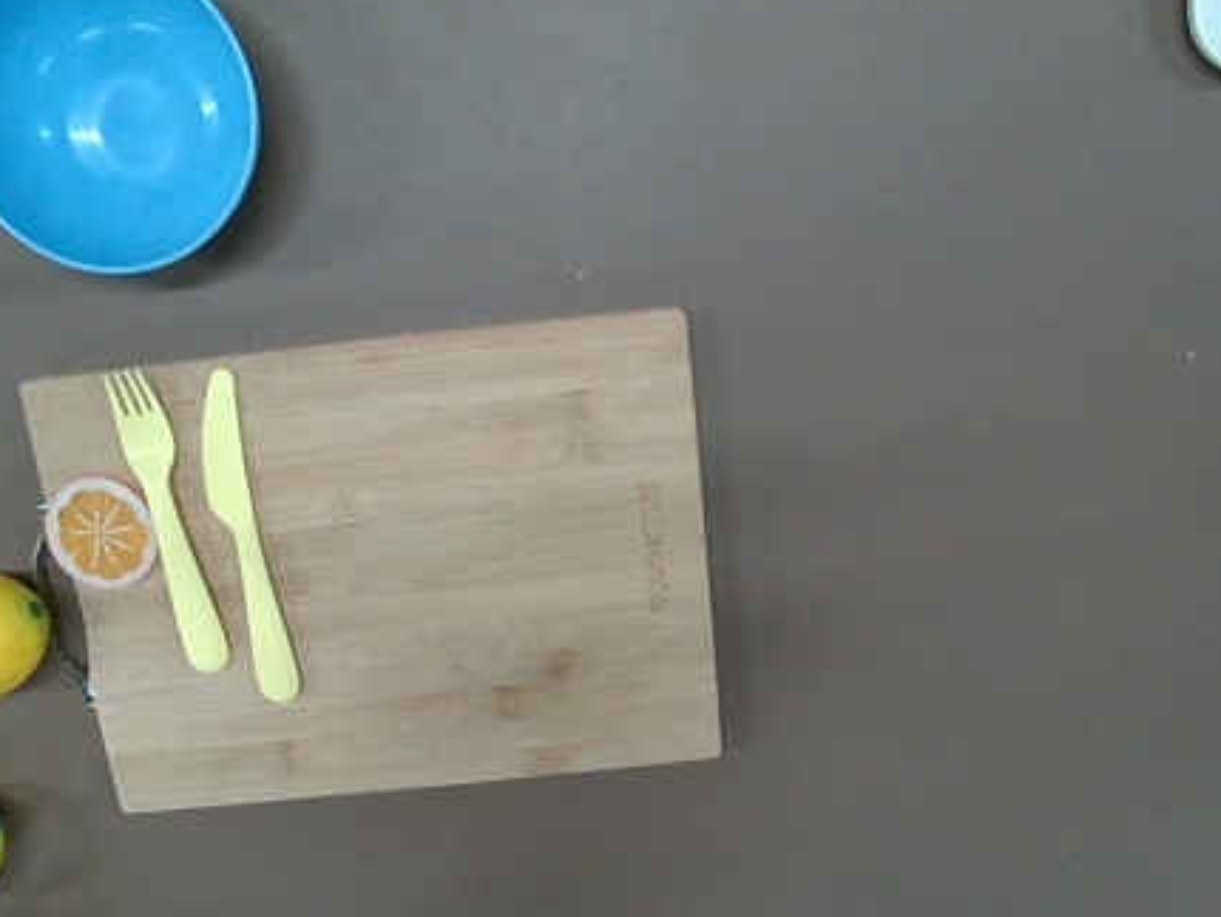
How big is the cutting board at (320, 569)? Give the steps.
Physical span ~ 32.2 cm
Edges: (78, 594), (702, 532)
Apparent span = sqrt((702 - 78)**2 + (594 - 532)**2) = 627 px
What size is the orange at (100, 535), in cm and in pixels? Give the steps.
Physical span ~ 5.6 cm
Edges: (100, 478), (100, 586)
Apparent span = 586 - 478 = 108 px
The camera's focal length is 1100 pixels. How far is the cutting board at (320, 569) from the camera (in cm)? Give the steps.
Depth = focal length * physical span / apparent span = 1100 * 32.2 / 627 = 56.5 cm
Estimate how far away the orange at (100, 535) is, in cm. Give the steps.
Depth = focal length * physical span / apparent span = 1100 * 5.6 / 108 = 57.0 cm
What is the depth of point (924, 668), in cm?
58.9
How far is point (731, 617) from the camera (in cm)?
58.2
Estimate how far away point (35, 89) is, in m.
0.49
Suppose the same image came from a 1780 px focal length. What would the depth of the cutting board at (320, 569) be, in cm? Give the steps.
Depth = focal length * physical span / apparent span = 1780 * 32.2 / 627 = 91.4 cm
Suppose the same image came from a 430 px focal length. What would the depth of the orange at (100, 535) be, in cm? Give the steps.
Depth = focal length * physical span / apparent span = 430 * 5.6 / 108 = 22.3 cm
